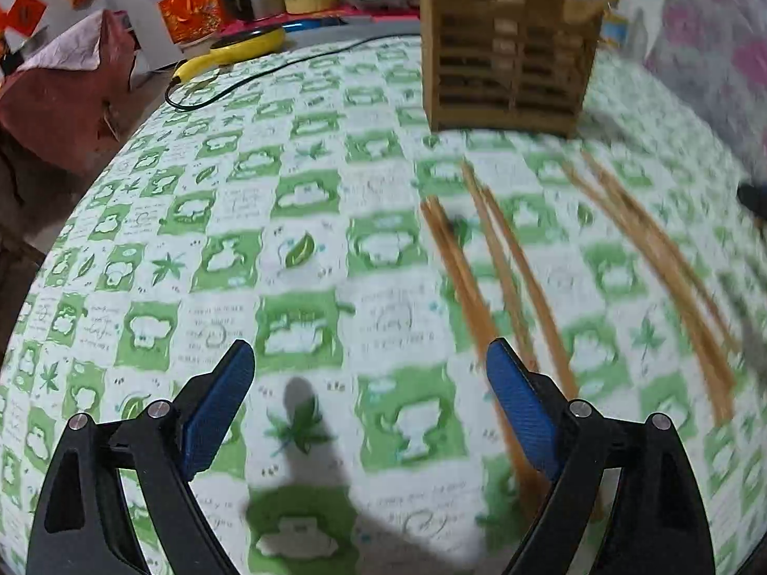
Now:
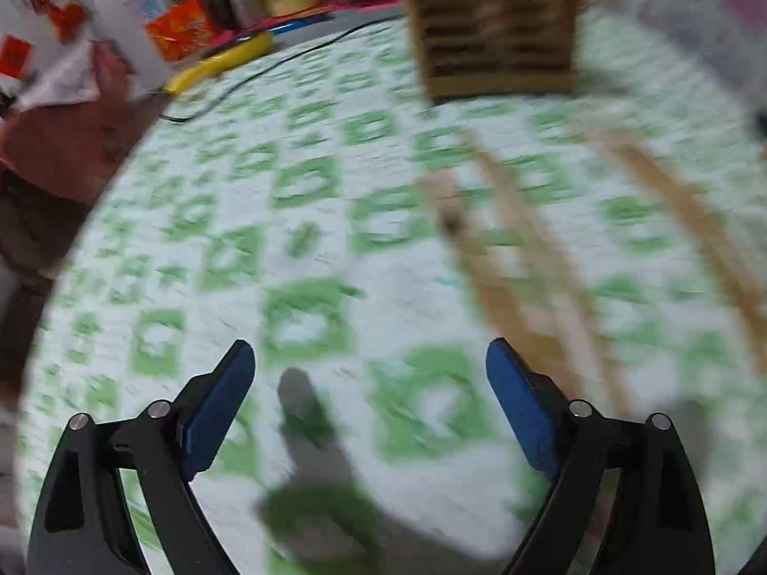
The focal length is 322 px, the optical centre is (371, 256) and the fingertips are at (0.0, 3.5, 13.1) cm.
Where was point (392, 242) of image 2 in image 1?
[387, 265]
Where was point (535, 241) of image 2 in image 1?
[521, 278]
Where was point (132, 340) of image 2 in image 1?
[120, 329]
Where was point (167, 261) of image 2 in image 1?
[162, 254]
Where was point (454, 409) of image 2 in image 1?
[436, 428]
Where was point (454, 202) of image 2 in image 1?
[448, 231]
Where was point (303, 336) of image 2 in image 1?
[296, 345]
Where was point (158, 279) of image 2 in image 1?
[152, 271]
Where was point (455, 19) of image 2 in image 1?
[472, 50]
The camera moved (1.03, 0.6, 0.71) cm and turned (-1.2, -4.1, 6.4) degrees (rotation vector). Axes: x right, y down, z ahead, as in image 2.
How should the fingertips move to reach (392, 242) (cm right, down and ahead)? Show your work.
In image 1: (387, 265)
Lens distortion: small
Corrected for the turn = (387, 265) rotated by (1.2, 4.1, -6.4) degrees = (411, 255)
Shift in x = 411 - 392 = 19 px
Pixels from centre = 411 - 371 = 40 px
Depth = (focal length * move right - pixels from centre * move ahead) / shift = (322 * 1.03 - 40 * 0.71) / 19 = (331.66 - 28.4) / 19 = 303.26 / 19 = 16.0 cm
Right of the camera = (x - centre x) * depth / focal length = (392 - 371) * 16.0 / 322 = 1.0 cm
Down from the camera = (y - centre y) * depth / focal length = (242 - 256) * 16.0 / 322 = -0.7 cm
Offset = (right, down, depth) - fingertips = (1.0, -0.7, 16.0) - (0.0, 3.5, 13.1) = (1.0, -4.2, 2.9) cm
Would the fingertips close on that exact spot? no
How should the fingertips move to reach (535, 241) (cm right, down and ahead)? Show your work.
In image 1: (521, 278)
Lens distortion: too large to triangulate
Estimated depth: about 14.3 cm
Right of the camera: about 8.0 cm
Down from the camera: about -0.7 cm
Offset = (right, down, depth) - fingertips = (8.0, -0.7, 14.3) - (0.0, 3.5, 13.1) = (8.0, -4.2, 1.2) cm
Would the fingertips close on that exact spot? no
